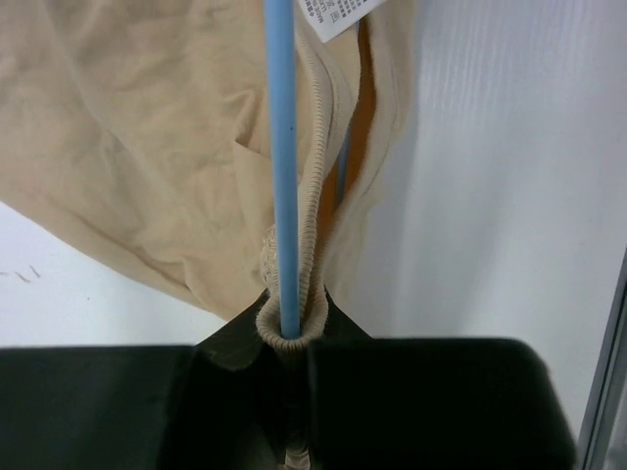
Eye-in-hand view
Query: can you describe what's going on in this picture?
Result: a tan piece of fabric, maybe a garment, is hanging or lying against a pale surface, with a light blue rod running along it. two dark gripper fingers at the bottom are pinching the fabric's edge. part of a white tag with print on it shows at the top.
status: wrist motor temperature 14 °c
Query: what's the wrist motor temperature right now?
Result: the wrist motor is at 14 °c.
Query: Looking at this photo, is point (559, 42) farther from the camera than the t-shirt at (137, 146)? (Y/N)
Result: N
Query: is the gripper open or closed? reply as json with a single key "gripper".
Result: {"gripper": "closed"}
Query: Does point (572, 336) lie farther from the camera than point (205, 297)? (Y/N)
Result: N
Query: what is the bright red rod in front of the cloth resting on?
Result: the rod is actually light blue, not red, and its lower end is against the fabric's edge near the gripper.
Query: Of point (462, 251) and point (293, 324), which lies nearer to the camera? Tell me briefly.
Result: I'd say point (293, 324).
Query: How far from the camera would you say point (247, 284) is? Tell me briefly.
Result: Close to 30.3 centimeters.
